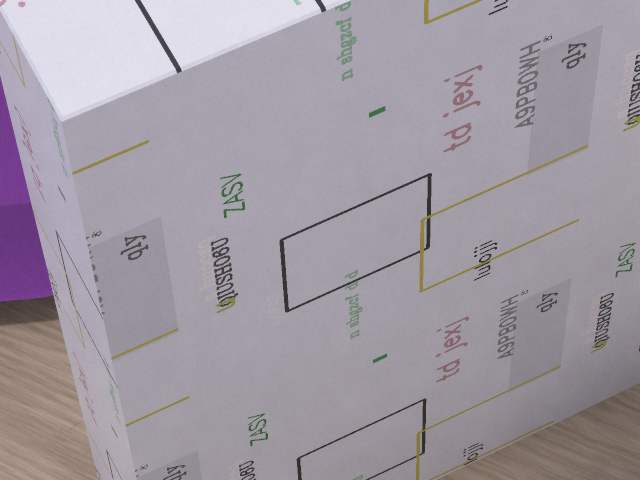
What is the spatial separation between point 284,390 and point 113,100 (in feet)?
0.611

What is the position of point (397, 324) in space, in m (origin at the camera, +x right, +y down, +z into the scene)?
(0.024, 0.027, 0.734)

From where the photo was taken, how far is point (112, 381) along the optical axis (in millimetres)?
687

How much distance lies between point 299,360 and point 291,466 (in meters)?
0.068

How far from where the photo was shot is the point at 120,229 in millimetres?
617

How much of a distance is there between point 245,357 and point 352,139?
9.8cm

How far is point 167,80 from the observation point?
574 mm

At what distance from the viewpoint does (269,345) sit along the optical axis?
27.77 inches

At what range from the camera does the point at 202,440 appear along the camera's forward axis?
0.733m

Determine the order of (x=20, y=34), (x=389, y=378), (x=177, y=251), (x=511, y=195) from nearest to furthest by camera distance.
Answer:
(x=20, y=34) < (x=177, y=251) < (x=511, y=195) < (x=389, y=378)

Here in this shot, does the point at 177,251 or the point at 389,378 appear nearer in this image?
the point at 177,251

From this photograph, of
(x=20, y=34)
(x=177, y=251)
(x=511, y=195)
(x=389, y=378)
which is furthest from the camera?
(x=389, y=378)

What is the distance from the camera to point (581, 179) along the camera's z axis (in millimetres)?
717

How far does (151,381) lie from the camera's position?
0.688 m

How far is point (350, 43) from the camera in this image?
600 mm

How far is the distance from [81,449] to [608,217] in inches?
8.96

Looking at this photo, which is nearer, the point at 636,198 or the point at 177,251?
the point at 177,251

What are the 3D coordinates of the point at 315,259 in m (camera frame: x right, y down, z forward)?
(-0.001, 0.006, 0.678)

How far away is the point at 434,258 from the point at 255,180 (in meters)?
0.100

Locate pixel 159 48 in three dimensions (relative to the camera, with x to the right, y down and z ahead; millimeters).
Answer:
(-40, -48, 577)

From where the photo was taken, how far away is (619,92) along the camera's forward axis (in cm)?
68.6

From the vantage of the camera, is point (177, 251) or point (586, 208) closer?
point (177, 251)

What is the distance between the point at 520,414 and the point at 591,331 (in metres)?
0.046
